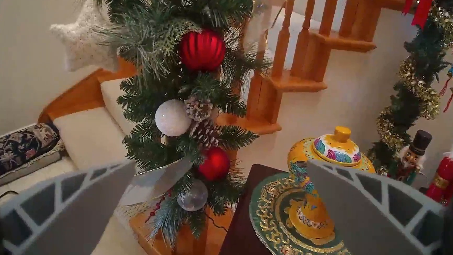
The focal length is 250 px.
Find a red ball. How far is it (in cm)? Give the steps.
Position in the image: (215, 168)
Edge pixels: (207, 180), (222, 148)
Span in the image = √((222 − 207)² + (180 − 148)²) = 35 px
Physical span ≈ 7.5 cm
Distance from the camera = focal length × physical span / span in the image = 250 × 7.5 / 35 = 53.6 cm
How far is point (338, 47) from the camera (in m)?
0.978
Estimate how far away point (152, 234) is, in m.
0.626
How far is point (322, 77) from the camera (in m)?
1.033
